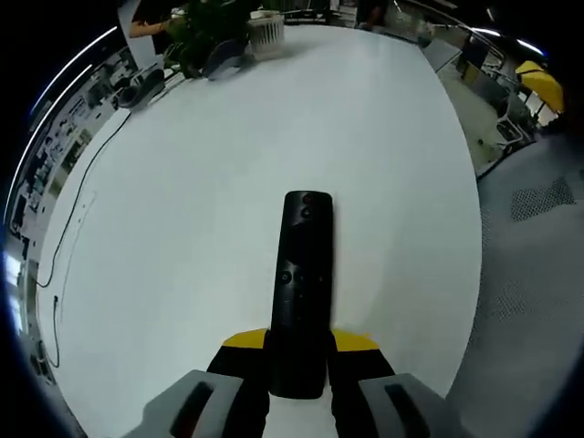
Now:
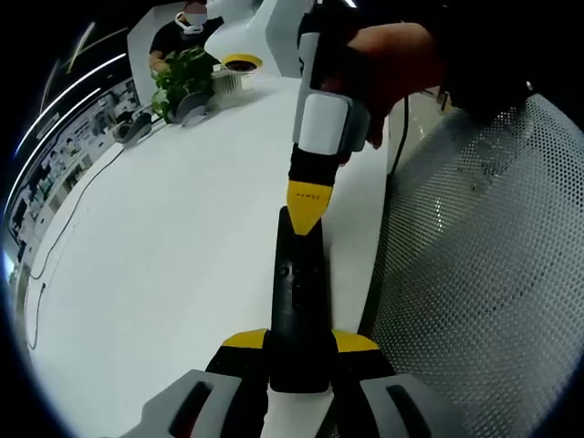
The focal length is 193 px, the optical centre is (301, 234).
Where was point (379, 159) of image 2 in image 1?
[465, 155]
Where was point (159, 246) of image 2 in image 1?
[249, 263]
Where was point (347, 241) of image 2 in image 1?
[464, 254]
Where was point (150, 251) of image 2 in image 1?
[233, 270]
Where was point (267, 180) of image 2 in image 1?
[381, 168]
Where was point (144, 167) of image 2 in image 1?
[171, 133]
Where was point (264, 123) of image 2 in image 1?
[332, 83]
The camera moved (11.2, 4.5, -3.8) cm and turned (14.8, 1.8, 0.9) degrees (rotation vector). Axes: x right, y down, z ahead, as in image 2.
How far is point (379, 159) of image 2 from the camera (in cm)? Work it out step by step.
Same point in image 1: (465, 155)
Lens distortion: too large to triangulate
Depth ≈ 25.0 cm
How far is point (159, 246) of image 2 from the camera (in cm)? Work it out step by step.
Same point in image 1: (249, 263)
Lens distortion: too large to triangulate
Depth ≈ 16.8 cm
